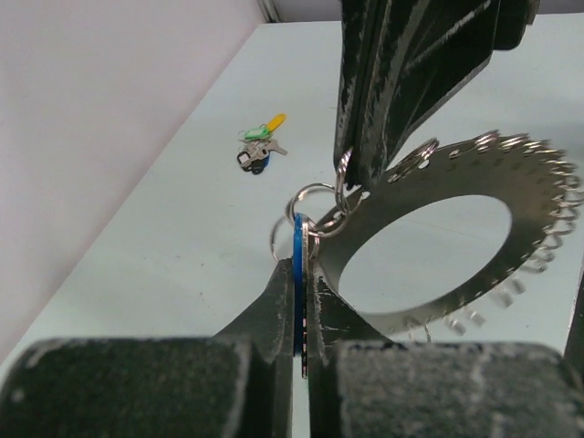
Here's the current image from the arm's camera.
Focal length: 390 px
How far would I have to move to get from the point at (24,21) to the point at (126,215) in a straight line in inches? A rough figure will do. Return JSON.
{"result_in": 13}

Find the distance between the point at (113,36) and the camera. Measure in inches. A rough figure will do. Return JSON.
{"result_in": 26}

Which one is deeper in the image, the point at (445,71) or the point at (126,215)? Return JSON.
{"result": "point at (126,215)"}

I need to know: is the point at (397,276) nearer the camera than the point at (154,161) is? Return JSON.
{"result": true}

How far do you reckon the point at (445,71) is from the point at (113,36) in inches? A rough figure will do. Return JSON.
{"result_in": 27}

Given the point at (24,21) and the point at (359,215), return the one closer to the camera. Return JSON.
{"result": "point at (359,215)"}

